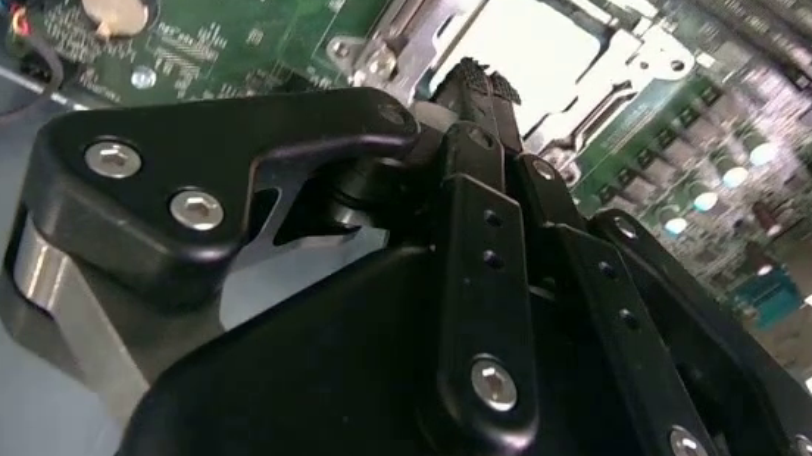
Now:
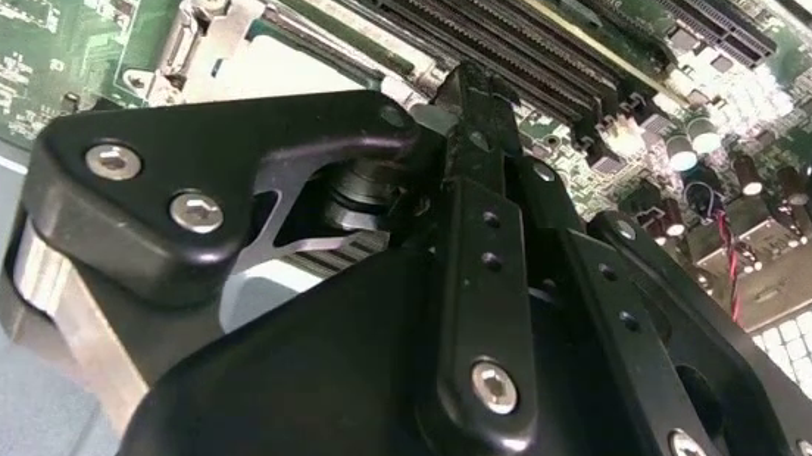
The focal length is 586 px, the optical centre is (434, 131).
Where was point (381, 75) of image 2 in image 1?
[612, 27]
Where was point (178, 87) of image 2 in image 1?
[395, 53]
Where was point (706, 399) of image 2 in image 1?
on the gripper
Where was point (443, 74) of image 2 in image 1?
[674, 25]
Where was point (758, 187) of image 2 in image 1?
out of view
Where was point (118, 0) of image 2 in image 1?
out of view
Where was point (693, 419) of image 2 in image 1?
on the gripper
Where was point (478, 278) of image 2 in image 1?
on the gripper
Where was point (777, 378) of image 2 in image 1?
on the gripper
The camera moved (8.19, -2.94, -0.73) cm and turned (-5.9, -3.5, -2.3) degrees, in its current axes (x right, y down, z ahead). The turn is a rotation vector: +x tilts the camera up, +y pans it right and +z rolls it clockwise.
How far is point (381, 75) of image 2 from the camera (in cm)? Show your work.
In image 1: (612, 27)
Lens distortion: small
Corrected for the turn = (612, 27) rotated by (5.9, 3.5, 2.3) degrees = (662, -31)
Shift in x = 662 - 381 = 281 px
Pixels from centre = 662 - 434 = 228 px
Depth = (focal length * move right - pixels from centre * move ahead) / shift = (586 * 8.19 - 228 * (-0.73)) / 281 = (4799.34 - (-166.44)) / 281 = 4965.78 / 281 = 17.7 cm
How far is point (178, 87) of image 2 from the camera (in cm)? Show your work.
In image 1: (395, 53)
Lens distortion: small
Corrected for the turn = (395, 53) rotated by (5.9, 3.5, 2.3) degrees = (435, -10)
Shift in x = 435 - 178 = 257 px
Pixels from centre = 435 - 434 = 1 px
Depth = (focal length * move right - pixels from centre * move ahead) / shift = (586 * 8.19 - 1 * (-0.73)) / 257 = (4799.34 - (-0.73)) / 257 = 4800.07 / 257 = 18.7 cm
